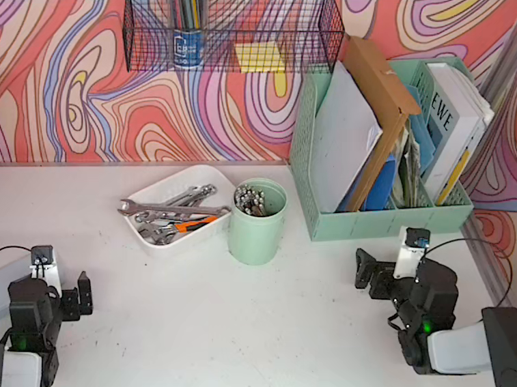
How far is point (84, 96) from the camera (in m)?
1.121
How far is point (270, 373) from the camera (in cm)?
89.8
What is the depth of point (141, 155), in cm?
124.8
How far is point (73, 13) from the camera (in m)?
0.977
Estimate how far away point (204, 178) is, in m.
1.120
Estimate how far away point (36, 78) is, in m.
1.085
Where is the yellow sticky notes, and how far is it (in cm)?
(261, 54), 92.2 cm
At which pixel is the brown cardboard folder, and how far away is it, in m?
(393, 107), 0.846 m
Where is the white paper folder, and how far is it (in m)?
(347, 130), 0.971 m
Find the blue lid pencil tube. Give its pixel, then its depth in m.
(186, 13), 0.793 m
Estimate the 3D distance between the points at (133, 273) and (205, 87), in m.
0.443
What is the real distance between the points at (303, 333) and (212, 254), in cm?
24.5
